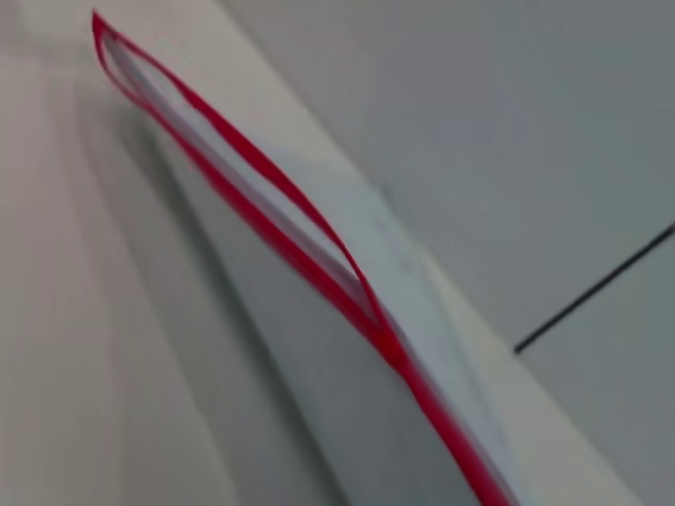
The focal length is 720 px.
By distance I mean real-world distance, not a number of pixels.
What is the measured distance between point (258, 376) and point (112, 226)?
0.088m

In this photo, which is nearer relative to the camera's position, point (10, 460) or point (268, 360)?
point (10, 460)

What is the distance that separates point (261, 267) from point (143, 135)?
0.289 feet

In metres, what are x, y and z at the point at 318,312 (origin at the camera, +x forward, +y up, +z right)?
(0.352, -0.029, -0.009)

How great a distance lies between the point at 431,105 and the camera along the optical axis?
0.454 metres

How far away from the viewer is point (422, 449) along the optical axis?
0.334m

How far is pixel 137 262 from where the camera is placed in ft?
0.986

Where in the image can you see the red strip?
(276, 213)

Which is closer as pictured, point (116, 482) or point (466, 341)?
point (116, 482)

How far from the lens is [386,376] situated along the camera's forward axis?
13.91 inches

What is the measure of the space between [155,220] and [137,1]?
190mm

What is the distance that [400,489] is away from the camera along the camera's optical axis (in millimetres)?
309

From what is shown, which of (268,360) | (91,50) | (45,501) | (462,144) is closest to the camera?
(45,501)

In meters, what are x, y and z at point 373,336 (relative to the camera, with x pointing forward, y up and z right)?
(0.369, -0.043, 0.018)

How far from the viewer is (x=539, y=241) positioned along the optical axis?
43.3cm

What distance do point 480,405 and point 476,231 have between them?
116 millimetres

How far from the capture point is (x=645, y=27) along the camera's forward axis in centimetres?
37.9

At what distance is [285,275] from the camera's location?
0.355 meters
